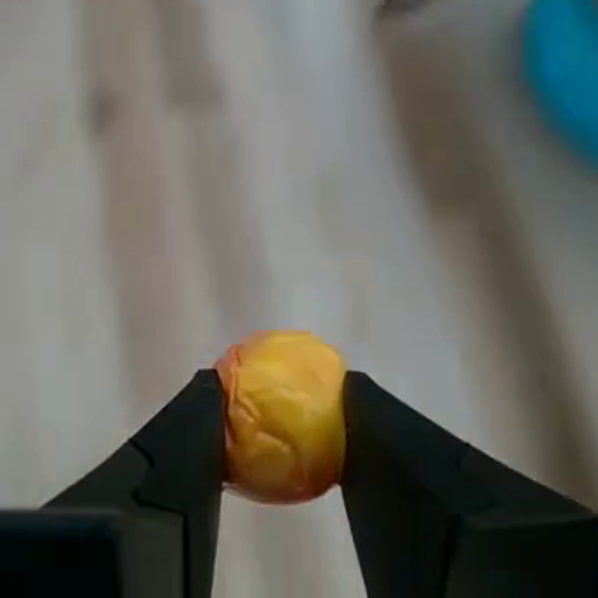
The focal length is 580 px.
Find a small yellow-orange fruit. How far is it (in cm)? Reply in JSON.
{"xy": [281, 417], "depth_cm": 9.1}
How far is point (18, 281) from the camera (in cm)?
28.0
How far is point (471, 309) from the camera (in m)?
0.312
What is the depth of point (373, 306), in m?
0.304
